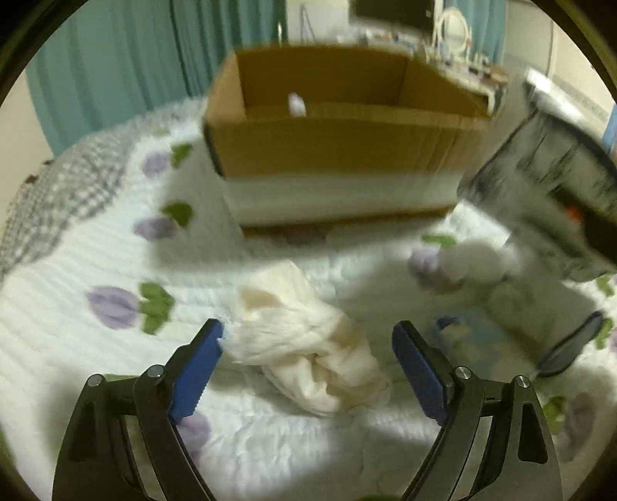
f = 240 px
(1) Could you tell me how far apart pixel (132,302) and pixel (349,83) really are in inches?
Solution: 12.6 inches
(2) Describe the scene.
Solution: A black gripper with blue pads is open around a crumpled cream cloth on a white cover patterned with purple flowers and green leaves. Behind it is an open cardboard box, with a few other items, including a light blue one, to the right. Teal curtains hang in the blurry background.
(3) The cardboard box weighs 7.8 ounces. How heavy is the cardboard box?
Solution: The cardboard box weighs 7.8 ounces.
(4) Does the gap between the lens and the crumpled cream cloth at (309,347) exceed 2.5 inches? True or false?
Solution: true
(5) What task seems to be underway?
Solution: The gripper seems to be about to pick up a crumpled cloth, perhaps to put it in a box.
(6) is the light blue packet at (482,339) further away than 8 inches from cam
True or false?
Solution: false
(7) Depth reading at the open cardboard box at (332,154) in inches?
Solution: 4.8 inches
